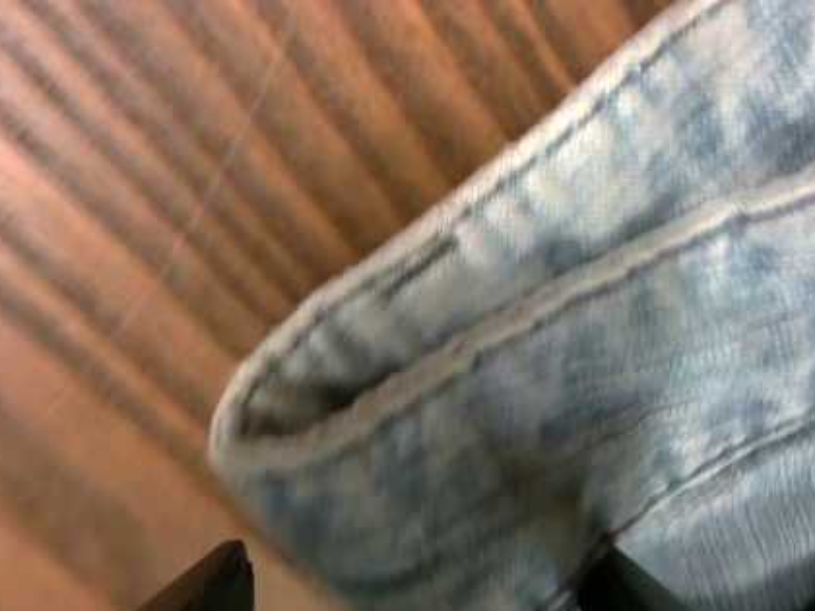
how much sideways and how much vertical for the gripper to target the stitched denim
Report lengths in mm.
right by 31 millimeters, then up by 32 millimeters
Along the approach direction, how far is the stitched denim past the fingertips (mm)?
approximately 8 millimeters
